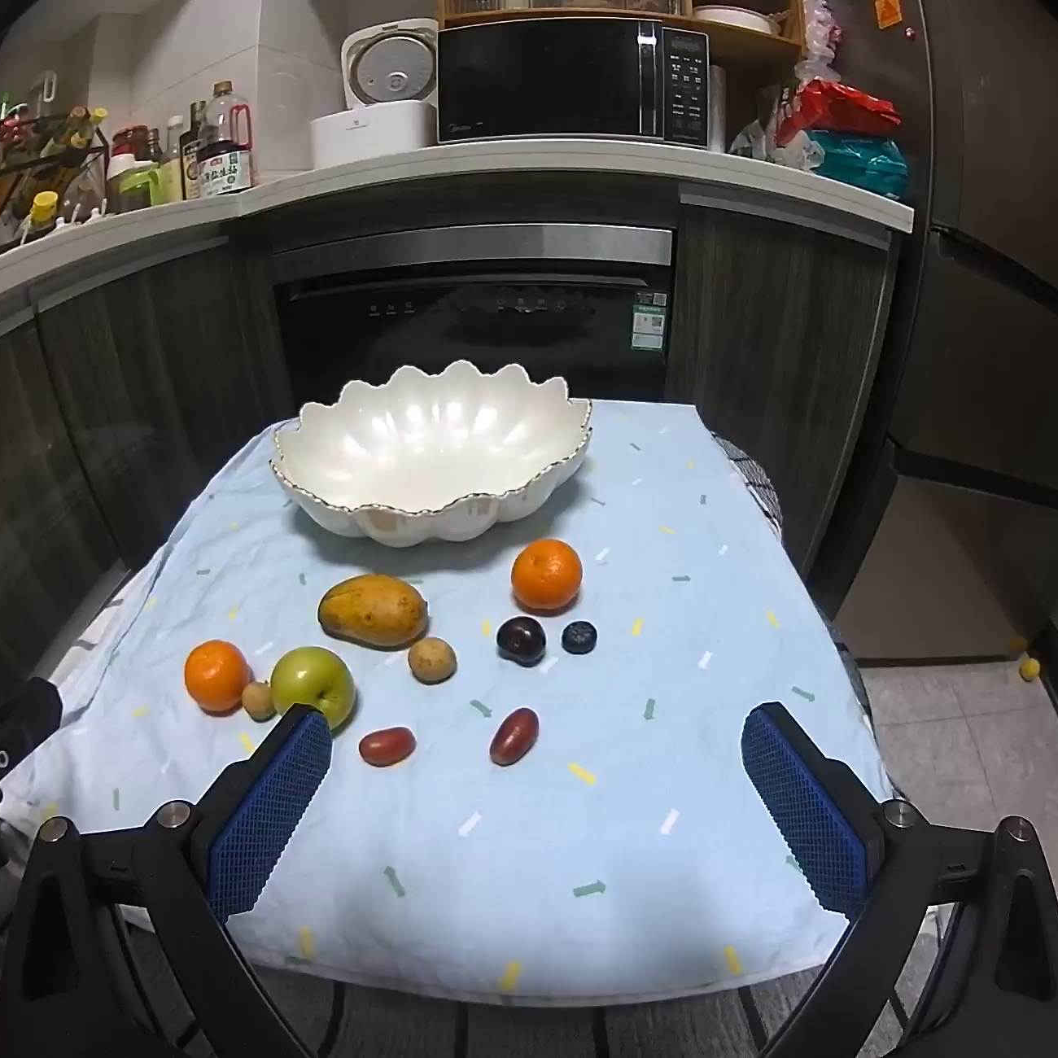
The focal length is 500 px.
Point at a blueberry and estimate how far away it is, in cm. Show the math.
Position in the image: (521, 637)
Endpoints: (499, 627), (544, 650)
Span in the image = sqrt((544 - 499)**2 + (650 - 627)**2) = 51 px
Physical span ~ 3.0 cm
Depth = focal length * physical span / span in the image = 500 * 3.0 / 51 = 29.4 cm
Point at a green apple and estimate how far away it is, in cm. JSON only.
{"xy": [313, 677], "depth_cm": 23.7}
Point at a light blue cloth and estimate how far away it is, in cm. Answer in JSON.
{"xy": [706, 902], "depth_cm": 17.9}
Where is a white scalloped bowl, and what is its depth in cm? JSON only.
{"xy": [417, 456], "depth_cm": 48.5}
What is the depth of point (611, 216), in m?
0.523
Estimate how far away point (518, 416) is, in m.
0.502
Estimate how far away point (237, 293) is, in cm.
58.3
